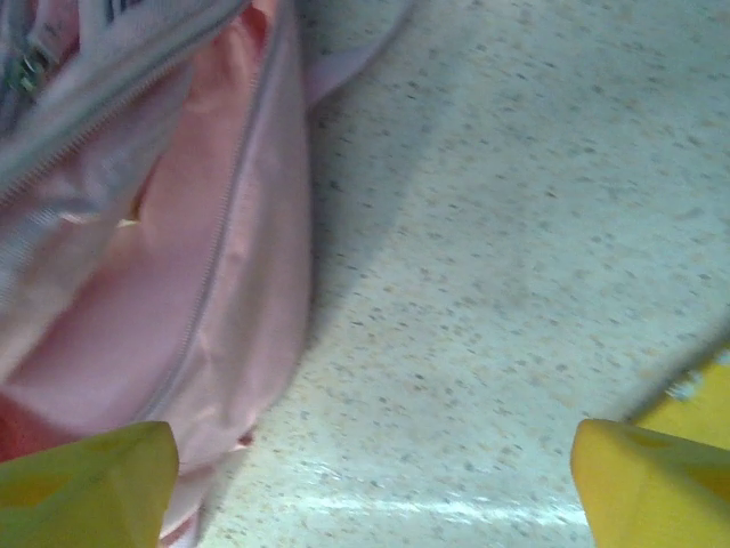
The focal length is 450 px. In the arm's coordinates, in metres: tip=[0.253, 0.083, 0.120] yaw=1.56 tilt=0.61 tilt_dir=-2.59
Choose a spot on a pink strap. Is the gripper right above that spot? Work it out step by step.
Pink strap: pixel (333, 69)
Where the gripper would land: (460, 367)
Error right in the picture ≈ -0.057 m
Error up in the picture ≈ 0.141 m
Picture right, in the arm's axes = (cos(yaw), sin(yaw)) = (cos(1.56), sin(1.56)) = (0.011, 1.000)
Picture up, in the arm's axes = (-sin(yaw), cos(yaw)) = (-1.000, 0.011)
Move = error right · picture right + error up · picture up = -0.057 · (0.011, 1.000) + 0.141 · (-1.000, 0.011) = (-0.142, -0.055) m
Goal = tip + move = (0.253, 0.083) + (-0.142, -0.055) = (0.111, 0.028) m
Distance to move = √((-0.142)² + (-0.055)²) = 0.152 m
Lined up (within 0.02 m)? 0.152 ≥ 0.02, so no
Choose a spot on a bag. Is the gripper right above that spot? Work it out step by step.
Bag: pixel (155, 222)
Where the gripper would land: (460, 367)
Error right in the picture ≈ -0.146 m
Error up in the picture ≈ 0.070 m
Picture right, in the arm's axes = (cos(yaw), sin(yaw)) = (cos(1.56), sin(1.56)) = (0.011, 1.000)
Picture up, in the arm's axes = (-sin(yaw), cos(yaw)) = (-1.000, 0.011)
Move = error right · picture right + error up · picture up = -0.146 · (0.011, 1.000) + 0.070 · (-1.000, 0.011) = (-0.072, -0.145) m
Goal = tip + move = (0.253, 0.083) + (-0.072, -0.145) = (0.181, -0.062) m
Distance to move = √((-0.072)² + (-0.145)²) = 0.162 m
Lined up (within 0.02 m)? 0.162 ≥ 0.02, so no
